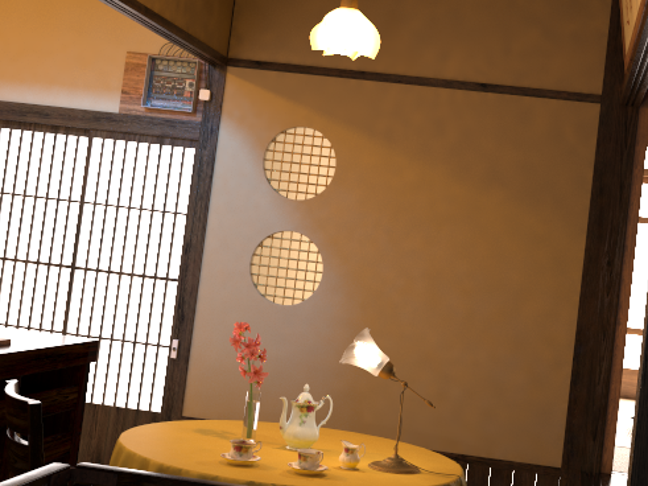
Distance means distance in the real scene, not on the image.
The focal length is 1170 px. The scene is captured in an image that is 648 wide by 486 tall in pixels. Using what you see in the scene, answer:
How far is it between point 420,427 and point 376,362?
99cm

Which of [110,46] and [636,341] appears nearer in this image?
[110,46]

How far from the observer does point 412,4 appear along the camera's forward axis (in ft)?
21.5

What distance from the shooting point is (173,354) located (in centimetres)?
676

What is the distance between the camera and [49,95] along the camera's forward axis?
22.9 feet

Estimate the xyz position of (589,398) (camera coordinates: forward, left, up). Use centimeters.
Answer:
(629, -144, -84)

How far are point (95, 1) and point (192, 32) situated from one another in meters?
1.07

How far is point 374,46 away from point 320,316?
1532mm

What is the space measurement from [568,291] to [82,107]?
9.82 feet

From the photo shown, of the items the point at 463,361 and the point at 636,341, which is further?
the point at 636,341

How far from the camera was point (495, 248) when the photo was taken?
6430 mm

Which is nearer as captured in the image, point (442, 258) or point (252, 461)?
point (252, 461)

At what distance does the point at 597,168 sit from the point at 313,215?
1611 mm

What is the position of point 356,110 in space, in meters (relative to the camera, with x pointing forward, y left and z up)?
(6.61, -0.19, 0.75)

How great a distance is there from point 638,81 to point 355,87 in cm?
176

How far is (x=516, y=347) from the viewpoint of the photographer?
252 inches

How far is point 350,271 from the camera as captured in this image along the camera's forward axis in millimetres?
6594

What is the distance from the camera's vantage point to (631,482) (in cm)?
250

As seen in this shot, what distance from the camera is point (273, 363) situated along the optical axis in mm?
6671

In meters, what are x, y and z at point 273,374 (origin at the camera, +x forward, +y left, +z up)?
(6.67, 0.28, -0.73)

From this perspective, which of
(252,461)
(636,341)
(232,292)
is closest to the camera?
(252,461)

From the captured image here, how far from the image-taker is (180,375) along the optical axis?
22.2 feet

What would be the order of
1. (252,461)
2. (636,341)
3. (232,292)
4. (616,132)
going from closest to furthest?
(252,461)
(616,132)
(232,292)
(636,341)
